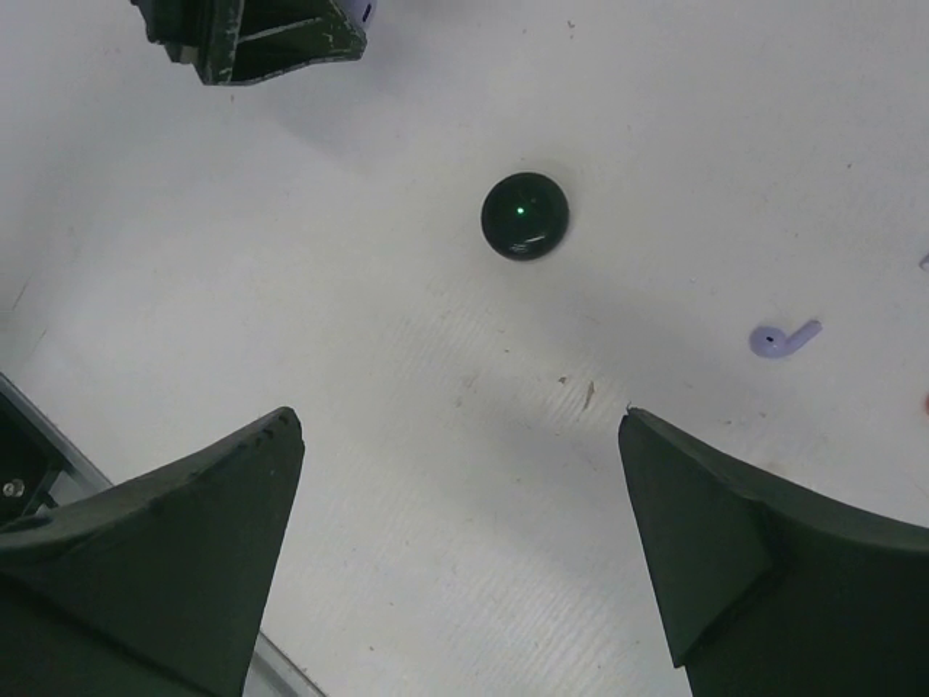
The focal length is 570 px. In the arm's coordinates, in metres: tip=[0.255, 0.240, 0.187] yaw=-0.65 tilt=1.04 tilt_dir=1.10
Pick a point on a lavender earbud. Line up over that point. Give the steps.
Lavender earbud: at (770, 341)
Going straight down, the gripper lands at: (554, 422)
Gap right in the picture ≈ 0.109 m
Gap up in the picture ≈ 0.039 m
Picture right, in the arm's axes = (cos(yaw), sin(yaw)) = (cos(-0.65), sin(-0.65)) = (0.796, -0.605)
Picture up, in the arm's axes = (-sin(yaw), cos(yaw)) = (0.605, 0.796)
Move = gap right × picture right + gap up × picture up = 0.109 × (0.796, -0.605) + 0.039 × (0.605, 0.796) = (0.110, -0.035) m
Goal = tip + move = (0.255, 0.240) + (0.110, -0.035) = (0.365, 0.205) m
Length of the move = √(0.110² + (-0.035)²) = 0.115 m
Already lined up (within 0.02 m)? 0.115 ≥ 0.02, so no
